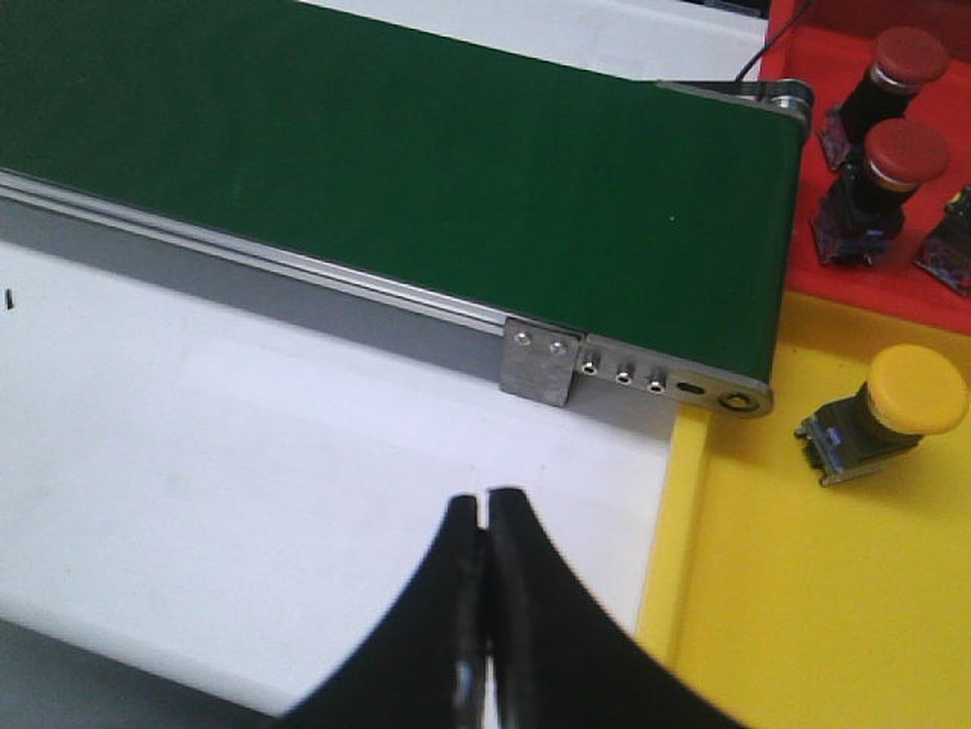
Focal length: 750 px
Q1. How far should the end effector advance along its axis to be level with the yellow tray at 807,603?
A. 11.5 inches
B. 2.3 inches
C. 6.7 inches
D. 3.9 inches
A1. C

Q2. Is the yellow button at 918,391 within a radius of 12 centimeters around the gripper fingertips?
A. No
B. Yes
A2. A

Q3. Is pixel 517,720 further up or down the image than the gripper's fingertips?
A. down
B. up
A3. A

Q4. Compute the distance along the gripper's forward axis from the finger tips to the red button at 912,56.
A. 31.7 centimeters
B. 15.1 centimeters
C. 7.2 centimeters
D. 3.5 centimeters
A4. A

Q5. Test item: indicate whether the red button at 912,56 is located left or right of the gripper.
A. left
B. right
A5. B

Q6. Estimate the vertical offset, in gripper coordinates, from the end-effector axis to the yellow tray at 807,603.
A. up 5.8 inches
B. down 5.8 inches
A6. B

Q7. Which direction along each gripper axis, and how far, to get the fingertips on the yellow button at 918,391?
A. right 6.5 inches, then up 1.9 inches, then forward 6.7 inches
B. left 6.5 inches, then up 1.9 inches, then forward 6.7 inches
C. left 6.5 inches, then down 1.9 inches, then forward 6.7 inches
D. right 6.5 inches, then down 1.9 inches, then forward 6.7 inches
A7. D

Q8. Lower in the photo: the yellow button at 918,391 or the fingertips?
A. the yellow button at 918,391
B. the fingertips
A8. B

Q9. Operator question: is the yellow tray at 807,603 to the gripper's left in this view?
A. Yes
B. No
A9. B

